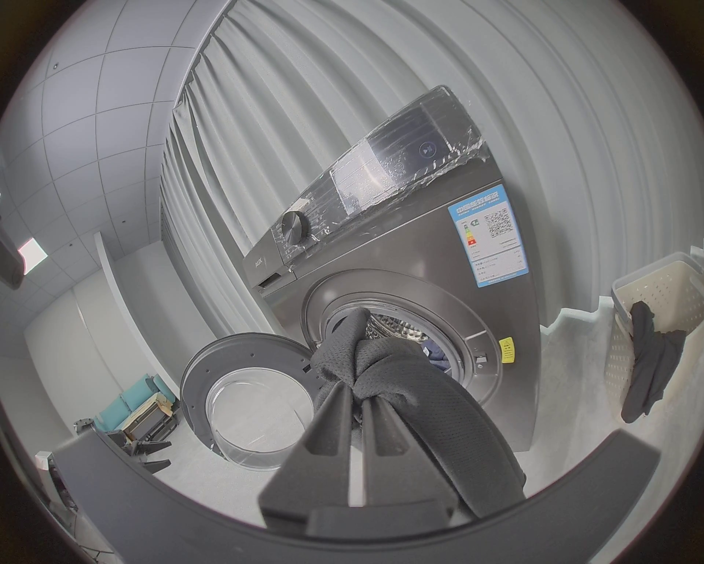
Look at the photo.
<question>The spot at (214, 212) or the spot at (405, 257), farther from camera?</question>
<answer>The more distant is the spot at (214, 212).</answer>
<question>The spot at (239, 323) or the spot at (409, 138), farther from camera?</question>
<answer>The more distant is the spot at (239, 323).</answer>
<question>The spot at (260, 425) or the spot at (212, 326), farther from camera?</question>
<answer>The more distant is the spot at (212, 326).</answer>
